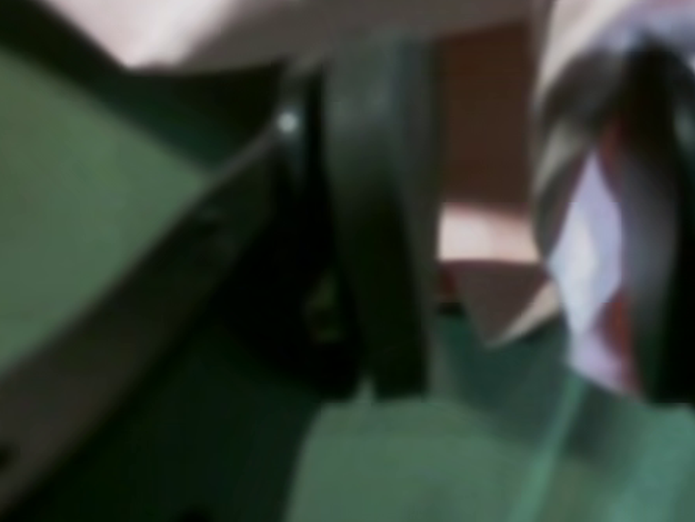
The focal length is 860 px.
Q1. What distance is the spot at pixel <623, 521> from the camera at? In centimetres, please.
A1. approx. 22.1 cm

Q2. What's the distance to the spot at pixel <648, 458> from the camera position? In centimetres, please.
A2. approx. 22.1 cm

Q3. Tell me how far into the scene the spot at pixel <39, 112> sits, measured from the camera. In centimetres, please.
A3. approx. 23.8 cm

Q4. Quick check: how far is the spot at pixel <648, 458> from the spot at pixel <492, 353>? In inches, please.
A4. approx. 2.0 in

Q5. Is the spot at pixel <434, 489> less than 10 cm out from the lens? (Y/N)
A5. N

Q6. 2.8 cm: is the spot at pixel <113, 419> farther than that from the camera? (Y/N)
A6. Y

